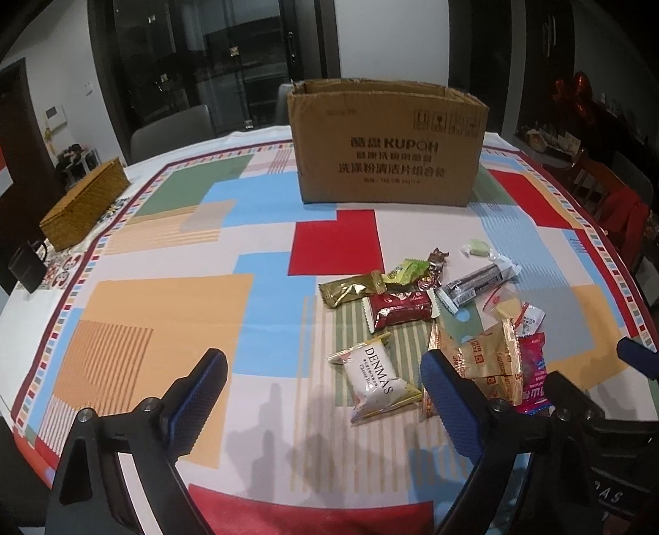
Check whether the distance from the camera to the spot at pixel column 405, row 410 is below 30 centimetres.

yes

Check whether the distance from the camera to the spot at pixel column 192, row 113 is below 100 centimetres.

yes

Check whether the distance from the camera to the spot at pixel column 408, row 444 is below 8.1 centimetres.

no

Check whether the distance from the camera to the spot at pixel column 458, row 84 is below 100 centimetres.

no

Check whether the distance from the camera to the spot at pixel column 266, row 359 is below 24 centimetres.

yes

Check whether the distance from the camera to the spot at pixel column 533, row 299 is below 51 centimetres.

yes

